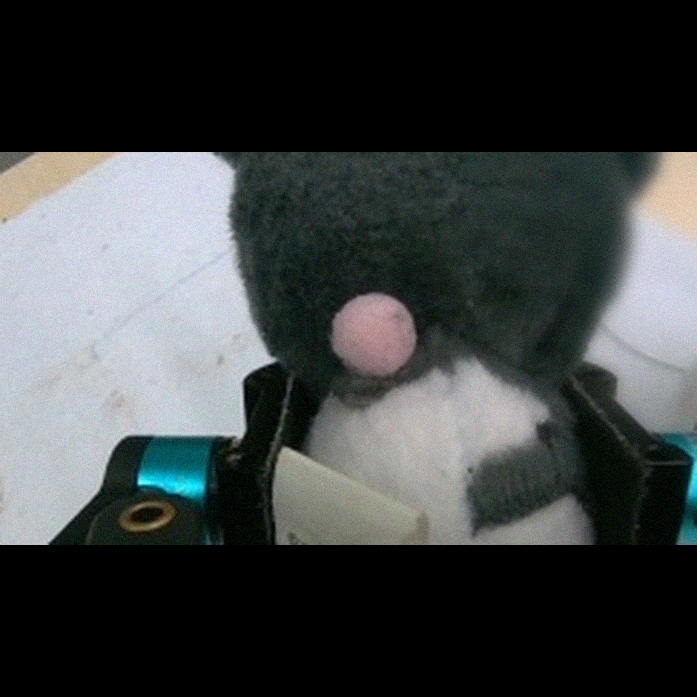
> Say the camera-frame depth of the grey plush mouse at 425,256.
approximately 0.067 meters
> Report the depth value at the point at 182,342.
approximately 0.320 meters
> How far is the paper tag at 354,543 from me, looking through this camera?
approximately 0.067 meters
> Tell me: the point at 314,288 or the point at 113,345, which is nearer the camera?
the point at 314,288
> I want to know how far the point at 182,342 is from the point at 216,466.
approximately 0.251 meters
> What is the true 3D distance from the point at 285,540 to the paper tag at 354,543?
approximately 0.011 meters
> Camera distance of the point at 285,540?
approximately 0.074 meters
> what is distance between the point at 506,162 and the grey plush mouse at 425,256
approximately 0.013 meters
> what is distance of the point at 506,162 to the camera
approximately 0.067 meters
